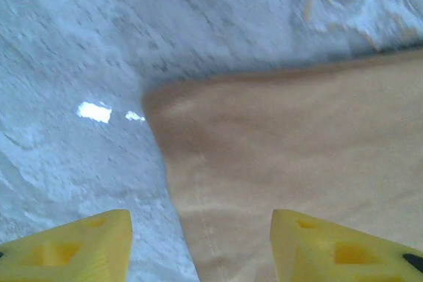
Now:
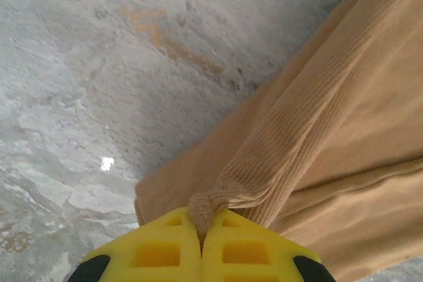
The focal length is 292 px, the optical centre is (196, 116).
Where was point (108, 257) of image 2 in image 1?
on the gripper
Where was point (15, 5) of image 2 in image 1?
[116, 89]
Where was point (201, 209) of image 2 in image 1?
moved
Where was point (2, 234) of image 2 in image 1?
out of view
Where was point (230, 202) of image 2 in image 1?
moved
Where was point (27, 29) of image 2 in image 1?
[122, 119]
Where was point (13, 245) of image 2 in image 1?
out of view
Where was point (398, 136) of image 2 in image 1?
out of view
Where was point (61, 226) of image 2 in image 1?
out of view
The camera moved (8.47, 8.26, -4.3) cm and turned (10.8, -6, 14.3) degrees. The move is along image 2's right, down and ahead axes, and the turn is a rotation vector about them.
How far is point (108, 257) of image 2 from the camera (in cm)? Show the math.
In image 1: it moves with the camera, so can't triangulate
Estimated depth ≈ 6.2 cm
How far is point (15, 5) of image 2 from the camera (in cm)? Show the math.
In image 1: (116, 89)
Lens distortion: small
Corrected for the turn = (116, 89) rotated by (-10.8, 6, -14.3) degrees = (150, 160)
Parallax in y = 160 − 5 = 155 px
Pixels from centre = 160 − 116 = 44 px
Depth = (focal length × move down − pixels from centre × move ahead) ÷ parallax = (292 × 8.26 − 44 × (-4.3)) ÷ 155 = (2411.92 − (-189.2)) ÷ 155 = 2601.12 ÷ 155 = 16.8 cm
